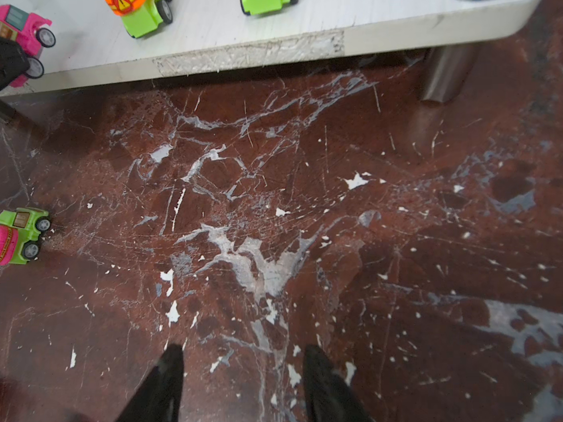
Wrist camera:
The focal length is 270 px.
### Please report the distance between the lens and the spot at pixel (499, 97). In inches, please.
around 7.1in

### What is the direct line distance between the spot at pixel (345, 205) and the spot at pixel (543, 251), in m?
around 0.090m

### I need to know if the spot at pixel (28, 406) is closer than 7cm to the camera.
no

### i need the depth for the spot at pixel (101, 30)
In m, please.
around 0.186m

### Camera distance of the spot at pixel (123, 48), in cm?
around 17.1cm

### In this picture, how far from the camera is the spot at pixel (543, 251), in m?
around 0.150m

